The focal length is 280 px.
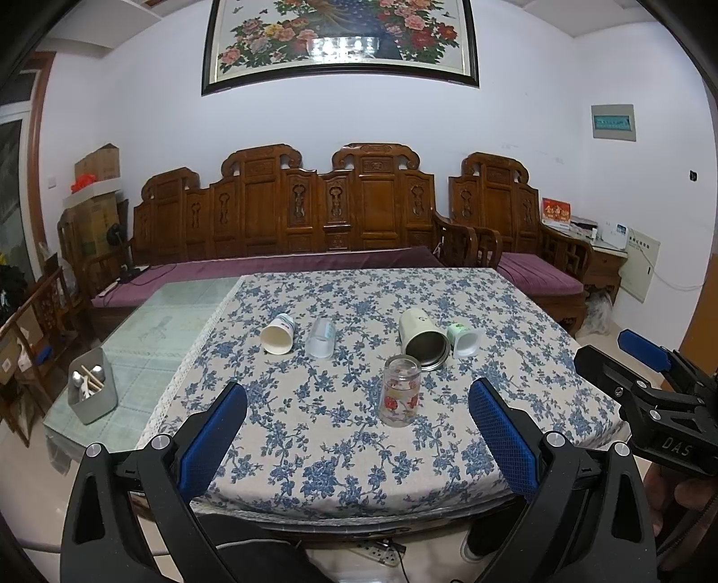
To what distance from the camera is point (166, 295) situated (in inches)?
33.46

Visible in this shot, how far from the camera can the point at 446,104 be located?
1342 mm

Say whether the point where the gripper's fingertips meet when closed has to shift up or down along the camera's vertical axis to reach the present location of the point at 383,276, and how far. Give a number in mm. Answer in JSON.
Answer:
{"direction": "up", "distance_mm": 130}

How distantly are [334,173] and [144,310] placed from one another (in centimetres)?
124.3

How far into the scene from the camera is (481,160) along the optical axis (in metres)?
1.468

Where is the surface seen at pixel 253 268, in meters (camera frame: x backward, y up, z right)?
(-1.372, 0.189, -0.552)

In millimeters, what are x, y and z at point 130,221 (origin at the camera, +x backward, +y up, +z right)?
(-1497, 636, -1738)

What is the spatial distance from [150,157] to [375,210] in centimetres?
167.9

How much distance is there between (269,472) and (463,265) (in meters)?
1.088

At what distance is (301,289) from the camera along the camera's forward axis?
0.854 metres

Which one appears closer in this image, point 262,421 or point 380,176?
point 262,421

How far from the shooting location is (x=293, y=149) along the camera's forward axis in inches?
56.51

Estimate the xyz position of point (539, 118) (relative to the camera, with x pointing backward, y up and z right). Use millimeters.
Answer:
(-1335, 1353, 1311)

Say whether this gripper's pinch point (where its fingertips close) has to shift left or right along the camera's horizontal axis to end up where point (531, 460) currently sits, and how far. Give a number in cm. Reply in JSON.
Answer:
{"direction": "right", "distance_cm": 5.2}

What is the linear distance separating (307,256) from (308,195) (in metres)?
0.370

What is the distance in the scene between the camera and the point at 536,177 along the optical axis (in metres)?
1.505

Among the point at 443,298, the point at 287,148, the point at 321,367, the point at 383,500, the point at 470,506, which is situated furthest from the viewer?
the point at 287,148

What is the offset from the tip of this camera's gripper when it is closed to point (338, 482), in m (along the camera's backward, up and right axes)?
(-0.188, -0.206, -0.028)

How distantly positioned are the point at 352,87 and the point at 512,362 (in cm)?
166.9

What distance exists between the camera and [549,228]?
148.3cm

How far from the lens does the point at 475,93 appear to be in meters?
1.295

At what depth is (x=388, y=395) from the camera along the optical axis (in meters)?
0.382

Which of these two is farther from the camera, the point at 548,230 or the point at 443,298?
the point at 548,230

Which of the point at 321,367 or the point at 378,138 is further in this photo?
the point at 378,138

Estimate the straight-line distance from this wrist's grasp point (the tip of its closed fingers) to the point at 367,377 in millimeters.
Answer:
393

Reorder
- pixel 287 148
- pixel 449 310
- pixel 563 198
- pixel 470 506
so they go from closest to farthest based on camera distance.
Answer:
pixel 470 506, pixel 449 310, pixel 287 148, pixel 563 198

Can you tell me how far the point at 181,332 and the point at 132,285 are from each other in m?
1.024
